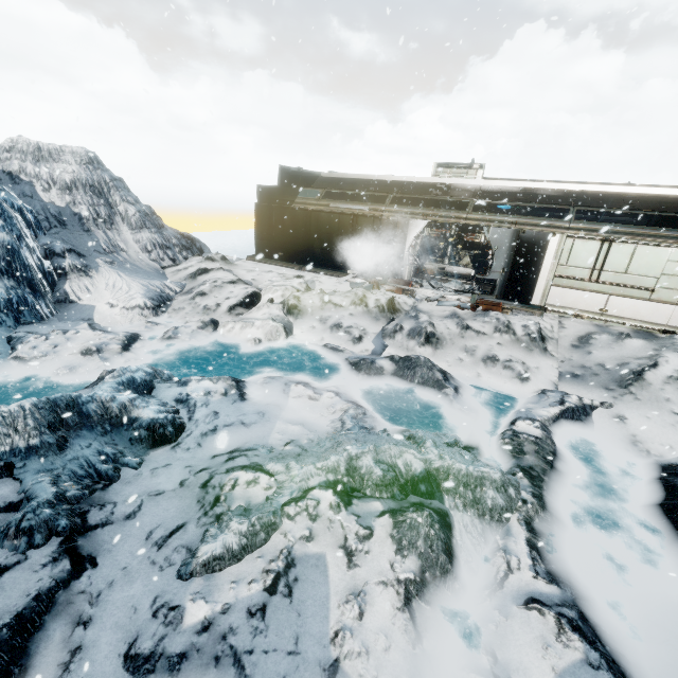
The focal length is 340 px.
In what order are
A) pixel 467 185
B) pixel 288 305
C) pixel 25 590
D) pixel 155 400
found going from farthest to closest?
1. pixel 467 185
2. pixel 288 305
3. pixel 155 400
4. pixel 25 590

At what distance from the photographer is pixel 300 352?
35.8 feet

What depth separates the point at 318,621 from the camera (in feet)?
12.4

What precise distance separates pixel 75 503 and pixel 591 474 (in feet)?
29.1

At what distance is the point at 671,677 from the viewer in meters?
3.75

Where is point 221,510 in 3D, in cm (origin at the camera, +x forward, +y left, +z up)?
(483, 167, -244)

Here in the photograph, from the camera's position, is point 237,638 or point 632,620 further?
point 632,620

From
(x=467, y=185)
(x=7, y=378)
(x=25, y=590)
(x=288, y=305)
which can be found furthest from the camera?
(x=467, y=185)

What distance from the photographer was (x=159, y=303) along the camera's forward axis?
12500 mm

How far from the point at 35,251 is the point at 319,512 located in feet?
45.4

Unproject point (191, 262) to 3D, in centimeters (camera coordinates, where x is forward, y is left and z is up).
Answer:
(1622, 707, 367)

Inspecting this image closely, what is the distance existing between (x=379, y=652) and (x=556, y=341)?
1075cm

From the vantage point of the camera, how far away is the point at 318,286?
48.6ft

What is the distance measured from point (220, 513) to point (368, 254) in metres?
13.1

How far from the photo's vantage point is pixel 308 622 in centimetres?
376

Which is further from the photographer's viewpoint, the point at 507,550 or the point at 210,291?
the point at 210,291

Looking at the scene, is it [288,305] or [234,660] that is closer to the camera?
[234,660]

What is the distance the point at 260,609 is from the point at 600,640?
386 centimetres

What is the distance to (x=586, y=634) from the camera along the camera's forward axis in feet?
12.6

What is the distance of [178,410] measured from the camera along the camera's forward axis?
7020 millimetres

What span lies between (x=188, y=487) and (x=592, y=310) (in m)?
14.0

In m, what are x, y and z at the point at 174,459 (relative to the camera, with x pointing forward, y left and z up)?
(5.88, 2.86, -2.09)

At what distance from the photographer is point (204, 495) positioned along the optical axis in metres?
5.09
